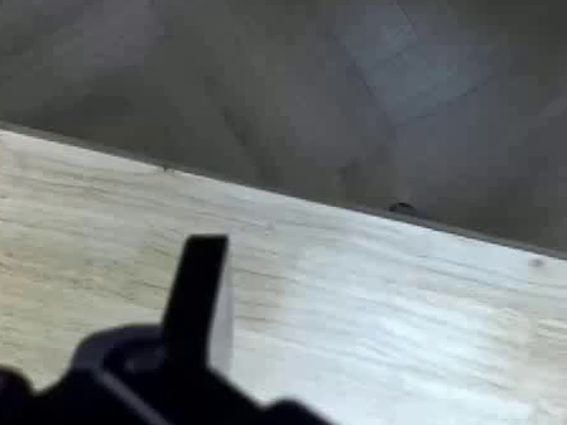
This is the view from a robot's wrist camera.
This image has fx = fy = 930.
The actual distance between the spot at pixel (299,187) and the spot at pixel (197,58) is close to 0.2 meters.
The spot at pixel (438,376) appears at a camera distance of 0.6 meters.
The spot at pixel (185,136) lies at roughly 1.3 meters from the camera.
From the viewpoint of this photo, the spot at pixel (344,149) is 1.3 meters away.
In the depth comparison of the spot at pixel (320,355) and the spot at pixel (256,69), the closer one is the spot at pixel (320,355).
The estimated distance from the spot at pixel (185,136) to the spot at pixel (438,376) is 0.7 meters.
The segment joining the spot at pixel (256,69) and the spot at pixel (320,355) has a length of 0.7 meters.
